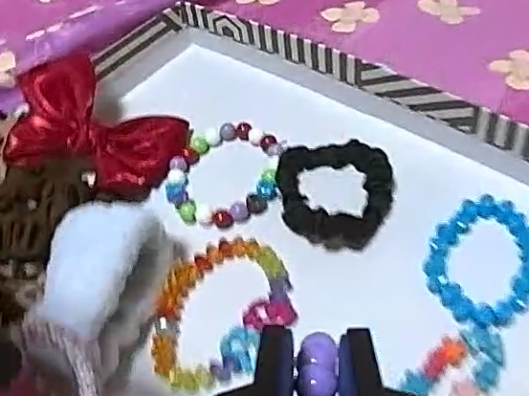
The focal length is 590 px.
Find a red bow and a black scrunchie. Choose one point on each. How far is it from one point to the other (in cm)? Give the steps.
Red bow: pixel (132, 154), depth ≈ 31.0 cm
Black scrunchie: pixel (323, 227), depth ≈ 27.3 cm
Offset across the image ≈ 10.9 cm
Depth offset = 31.0 - 27.3 = 3.7 cm
Distance = √(offset across the image² + depth offset²) = √(10.9² + 3.7²) = 11.5 cm
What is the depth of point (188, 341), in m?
0.25
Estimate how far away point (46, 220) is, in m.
0.28
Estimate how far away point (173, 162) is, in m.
0.32
